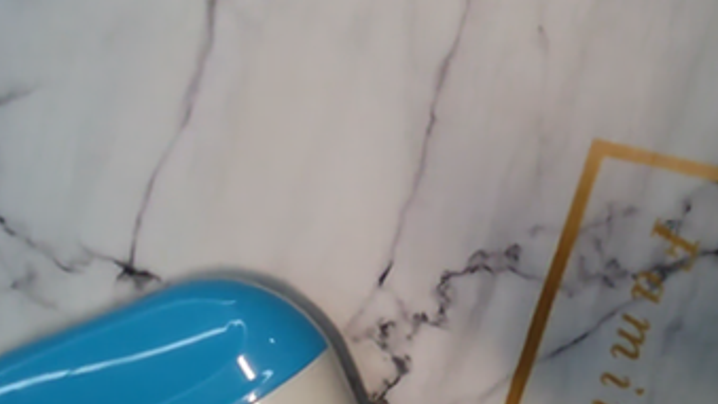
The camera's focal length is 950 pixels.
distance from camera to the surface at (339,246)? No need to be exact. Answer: 36 centimeters
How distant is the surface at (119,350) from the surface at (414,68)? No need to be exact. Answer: 15 centimeters
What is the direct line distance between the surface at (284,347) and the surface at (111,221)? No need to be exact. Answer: 9 centimeters
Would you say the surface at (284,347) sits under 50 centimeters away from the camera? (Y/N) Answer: Y
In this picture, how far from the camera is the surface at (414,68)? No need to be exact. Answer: 35 centimeters
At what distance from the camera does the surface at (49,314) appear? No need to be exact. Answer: 39 centimeters
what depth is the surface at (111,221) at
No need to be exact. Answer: 38 centimeters
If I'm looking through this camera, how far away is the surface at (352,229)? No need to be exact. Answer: 36 centimeters
